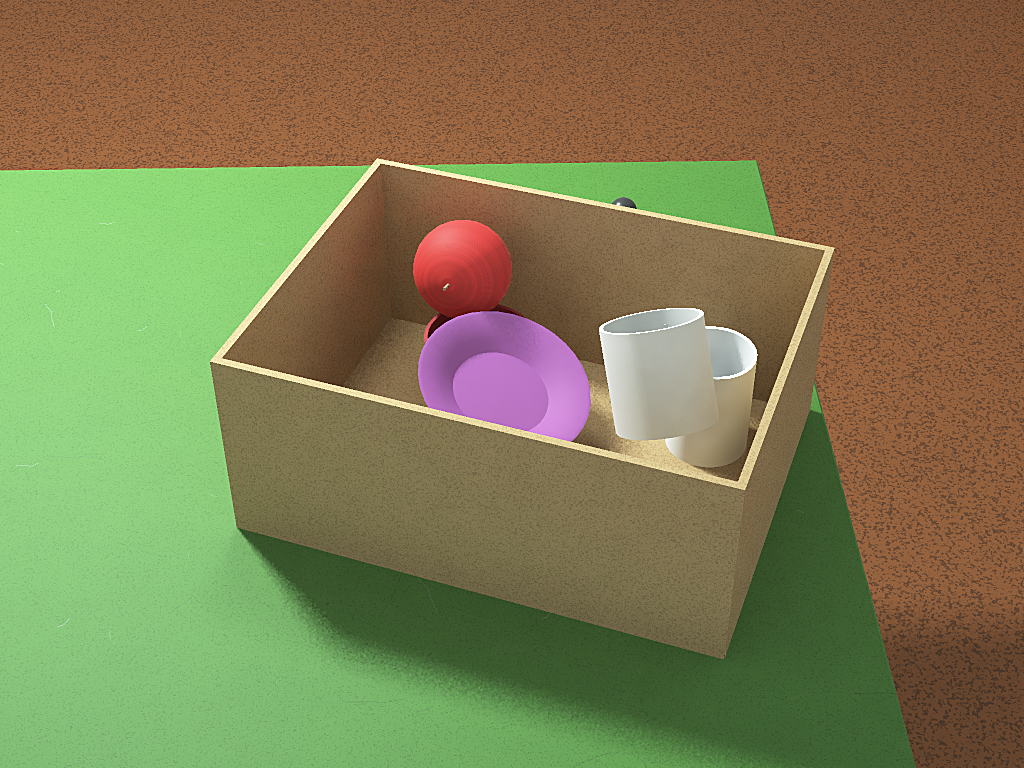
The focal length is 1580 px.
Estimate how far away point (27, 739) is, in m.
1.099
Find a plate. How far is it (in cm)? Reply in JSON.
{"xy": [505, 374], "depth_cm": 127.6}
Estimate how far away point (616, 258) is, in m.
1.335
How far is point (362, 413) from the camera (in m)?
1.128
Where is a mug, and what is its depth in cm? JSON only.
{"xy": [659, 374], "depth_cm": 115.2}
